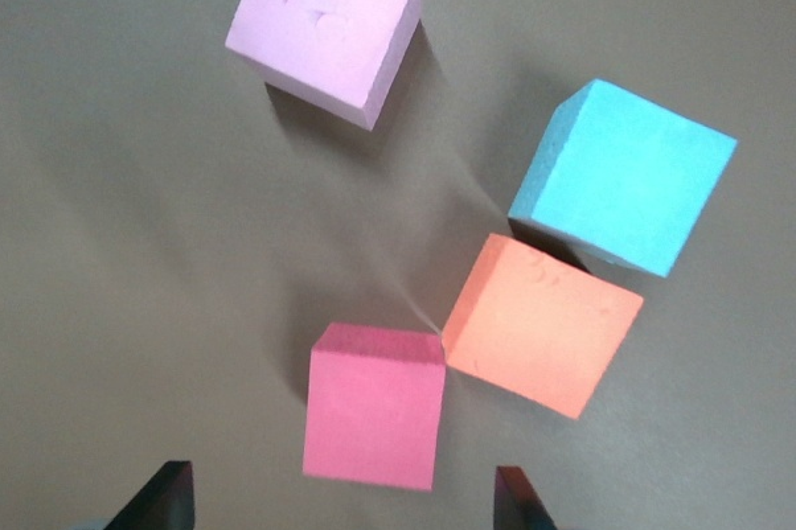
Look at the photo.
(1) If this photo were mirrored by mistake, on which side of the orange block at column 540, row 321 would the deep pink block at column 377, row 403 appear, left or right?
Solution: Right.
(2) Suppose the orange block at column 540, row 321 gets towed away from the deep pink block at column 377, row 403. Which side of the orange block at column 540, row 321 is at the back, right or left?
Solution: Left.
